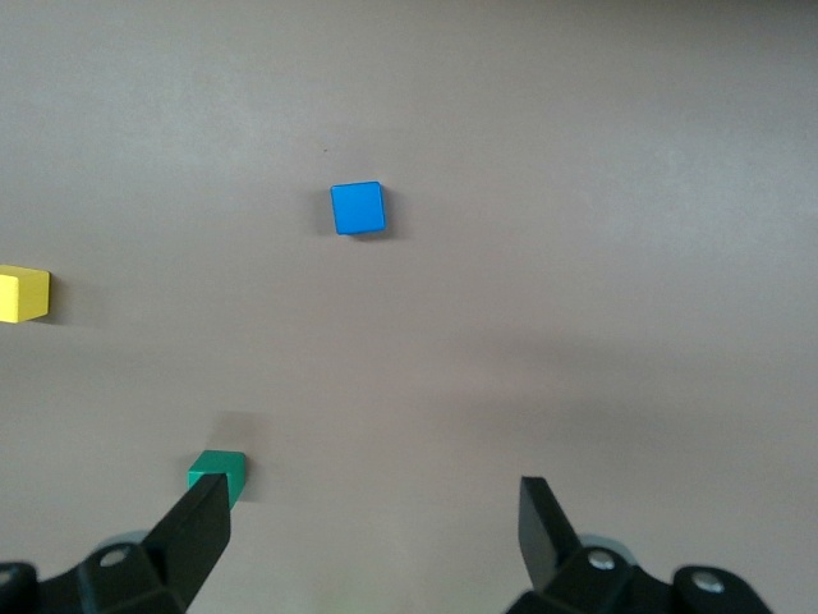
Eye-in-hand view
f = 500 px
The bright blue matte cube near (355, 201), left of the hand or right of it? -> left
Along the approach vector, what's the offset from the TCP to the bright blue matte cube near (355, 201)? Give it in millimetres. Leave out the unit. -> 354
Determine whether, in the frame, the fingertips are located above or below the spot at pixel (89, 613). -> above
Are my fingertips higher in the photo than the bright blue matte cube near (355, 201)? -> no
